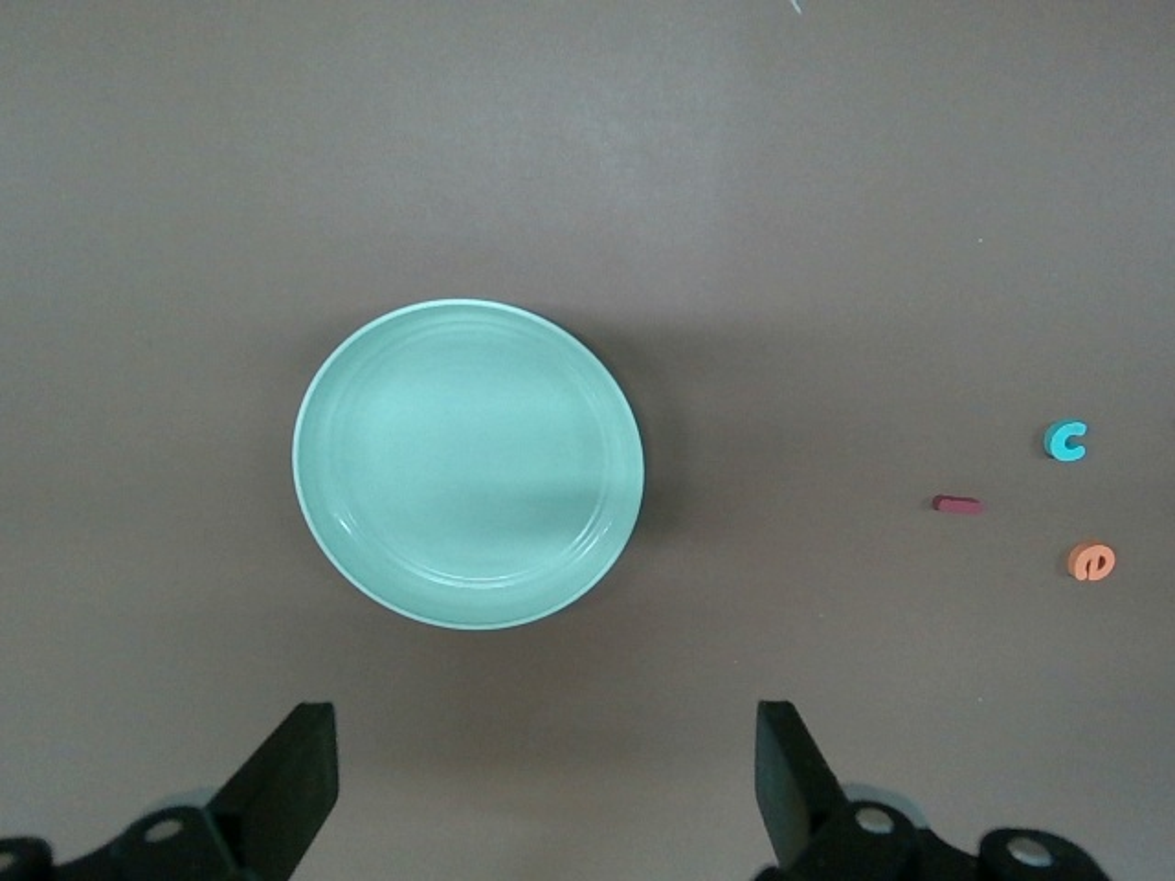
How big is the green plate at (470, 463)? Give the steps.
Real span ≈ 19.8 cm
Edges: (295, 446), (642, 481)
Span in pixels = √((642 - 295)² + (481 - 446)²) = 349 px
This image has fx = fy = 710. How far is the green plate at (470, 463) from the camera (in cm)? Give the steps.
Depth = focal length · real span / span in pixels = 710 · 19.8 / 349 = 40.3 cm
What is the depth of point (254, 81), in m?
0.37
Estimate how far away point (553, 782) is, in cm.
49.8
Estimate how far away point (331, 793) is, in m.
0.15
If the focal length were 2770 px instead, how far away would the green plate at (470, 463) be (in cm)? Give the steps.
Depth = focal length · real span / span in pixels = 2770 · 19.8 / 349 = 157.2 cm
